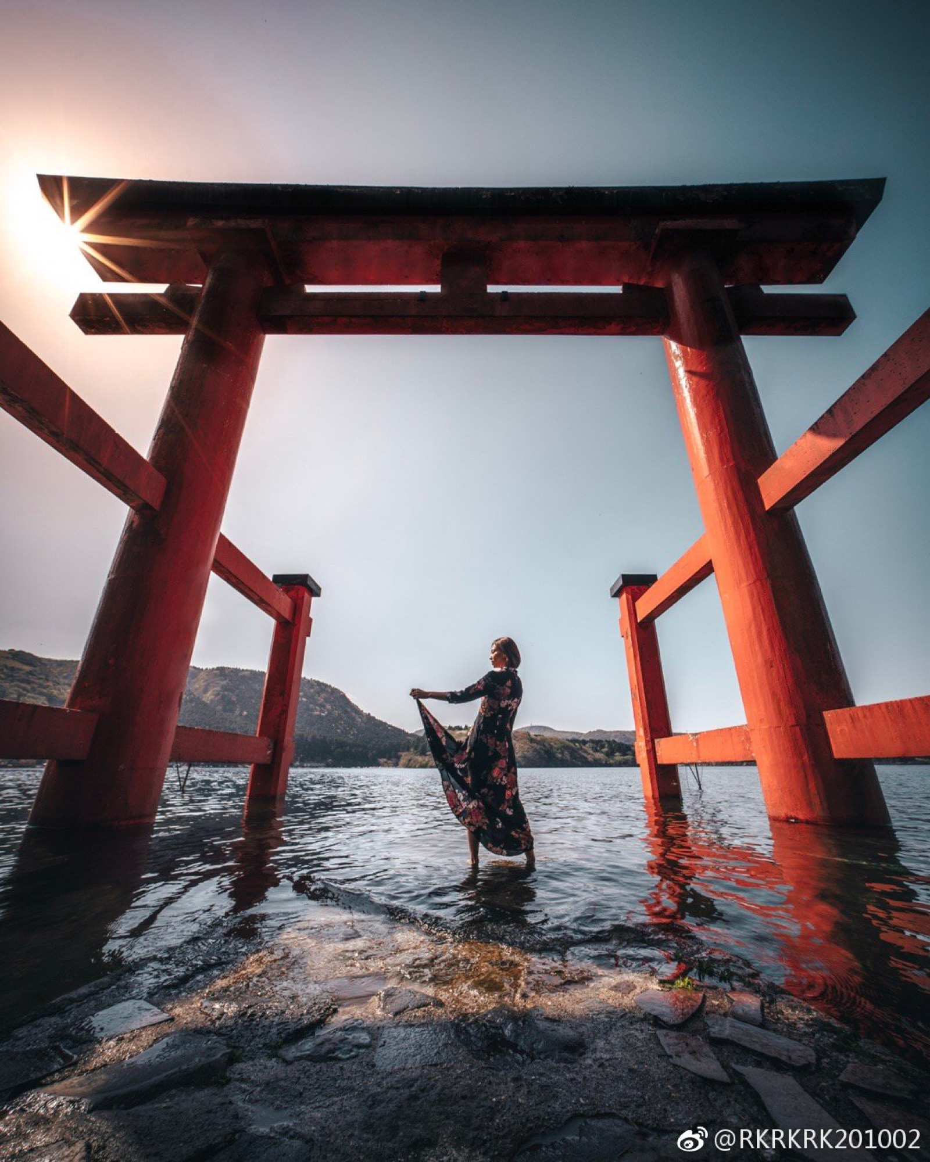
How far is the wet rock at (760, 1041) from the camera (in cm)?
128.4
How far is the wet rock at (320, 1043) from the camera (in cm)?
128.8
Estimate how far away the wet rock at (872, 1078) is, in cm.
112.9
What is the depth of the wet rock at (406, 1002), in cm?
156.4
